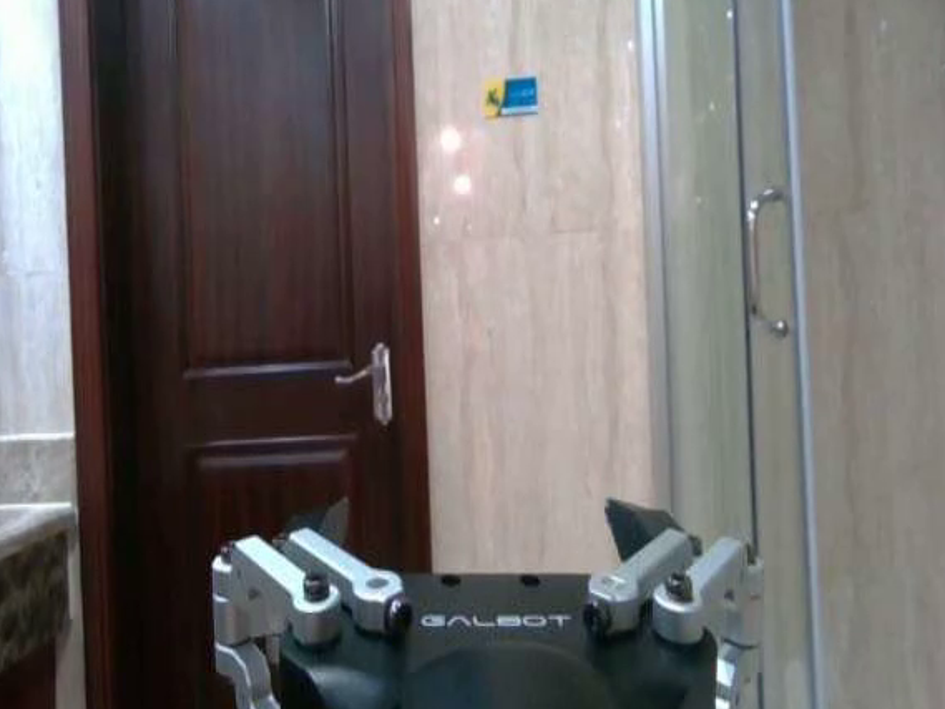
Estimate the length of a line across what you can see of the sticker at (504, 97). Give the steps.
True size ≈ 12.0 cm
Opposite edges: (484, 99), (537, 95)
Size in the image = √((537 − 484)² + (99 − 95)²) = 53 px
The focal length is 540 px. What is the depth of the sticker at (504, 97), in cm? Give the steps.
Depth = focal length × true size ÷ size in the image = 540 × 12.0 ÷ 53 = 122.3 cm
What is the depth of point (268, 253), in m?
1.324
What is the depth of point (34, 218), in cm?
124.8
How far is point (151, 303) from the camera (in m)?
1.327
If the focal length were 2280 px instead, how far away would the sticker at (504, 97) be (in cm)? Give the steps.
Depth = focal length × true size ÷ size in the image = 2280 × 12.0 ÷ 53 = 516.2 cm
